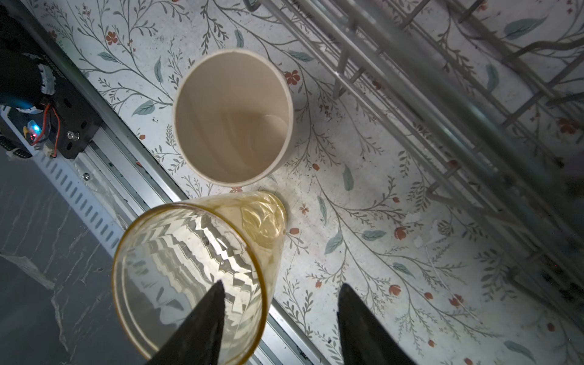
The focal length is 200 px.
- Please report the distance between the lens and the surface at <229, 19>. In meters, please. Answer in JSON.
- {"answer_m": 0.227}
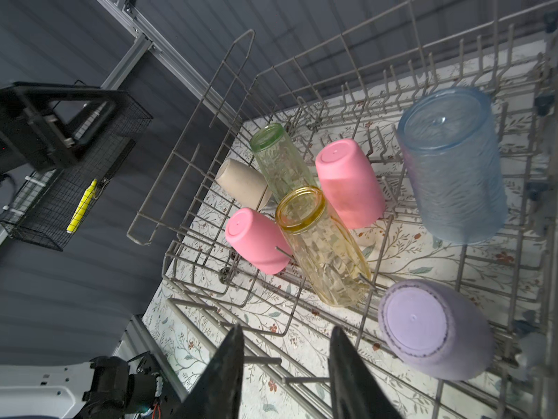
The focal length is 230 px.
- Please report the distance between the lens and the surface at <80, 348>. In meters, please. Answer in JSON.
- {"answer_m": 0.688}
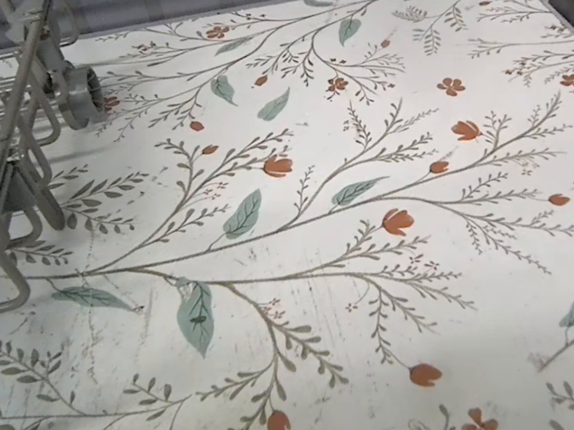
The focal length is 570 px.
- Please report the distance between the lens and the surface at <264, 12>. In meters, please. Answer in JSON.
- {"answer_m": 0.422}
